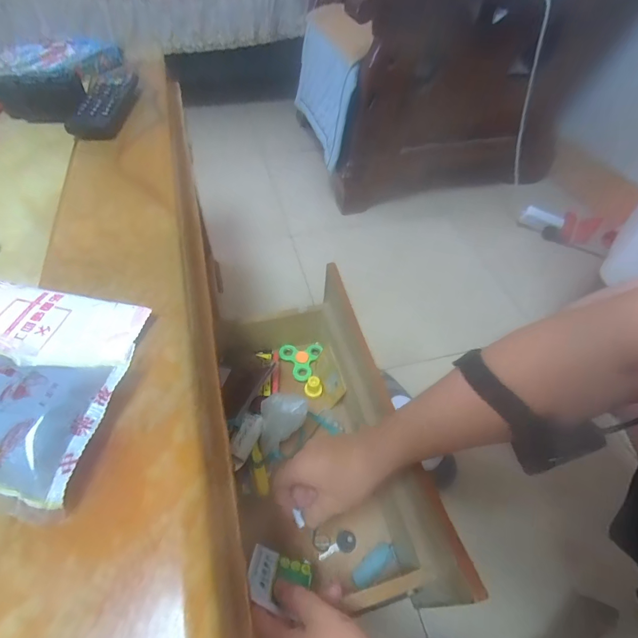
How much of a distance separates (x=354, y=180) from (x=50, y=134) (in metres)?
0.789

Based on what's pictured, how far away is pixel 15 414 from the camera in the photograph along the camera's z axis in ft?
0.564

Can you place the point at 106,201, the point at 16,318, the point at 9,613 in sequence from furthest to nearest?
the point at 106,201 > the point at 16,318 > the point at 9,613

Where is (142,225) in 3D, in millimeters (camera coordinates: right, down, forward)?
(-147, -78, 305)

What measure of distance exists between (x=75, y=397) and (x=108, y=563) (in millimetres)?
78

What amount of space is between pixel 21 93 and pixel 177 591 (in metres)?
0.504

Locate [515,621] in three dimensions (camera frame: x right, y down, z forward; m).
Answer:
(0.285, 0.439, 0.531)

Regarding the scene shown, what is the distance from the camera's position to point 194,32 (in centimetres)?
120.2

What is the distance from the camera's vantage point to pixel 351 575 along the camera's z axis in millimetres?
413

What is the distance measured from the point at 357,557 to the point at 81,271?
41.1cm

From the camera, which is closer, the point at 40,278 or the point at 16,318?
the point at 16,318

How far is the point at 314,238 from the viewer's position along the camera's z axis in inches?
42.89

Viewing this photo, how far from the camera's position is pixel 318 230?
1.087 meters

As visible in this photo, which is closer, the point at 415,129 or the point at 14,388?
the point at 14,388

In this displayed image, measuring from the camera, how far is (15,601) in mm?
149

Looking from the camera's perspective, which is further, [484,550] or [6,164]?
[484,550]

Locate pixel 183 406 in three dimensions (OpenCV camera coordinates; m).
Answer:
(-0.077, 0.050, 0.208)

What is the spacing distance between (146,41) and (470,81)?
1044mm

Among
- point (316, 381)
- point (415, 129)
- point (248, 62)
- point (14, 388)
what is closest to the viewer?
point (14, 388)

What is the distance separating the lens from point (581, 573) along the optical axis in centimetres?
54.1

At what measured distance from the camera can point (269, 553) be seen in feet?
1.138

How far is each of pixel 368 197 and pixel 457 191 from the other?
0.342 m

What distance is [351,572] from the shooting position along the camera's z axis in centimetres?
41.4
